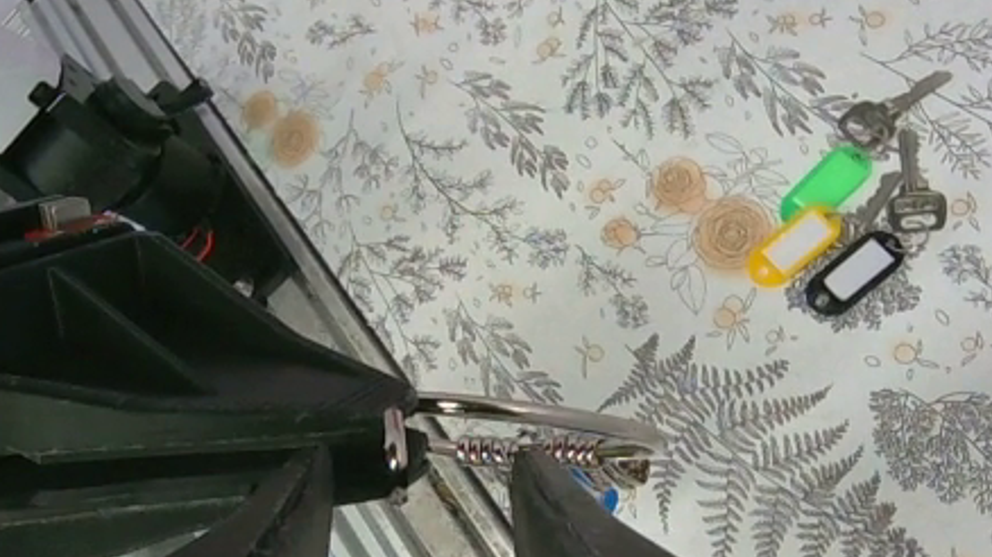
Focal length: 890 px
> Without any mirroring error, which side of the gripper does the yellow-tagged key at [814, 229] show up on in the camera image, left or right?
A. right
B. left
A.
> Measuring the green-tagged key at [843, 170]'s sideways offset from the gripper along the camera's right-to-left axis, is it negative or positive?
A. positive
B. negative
B.
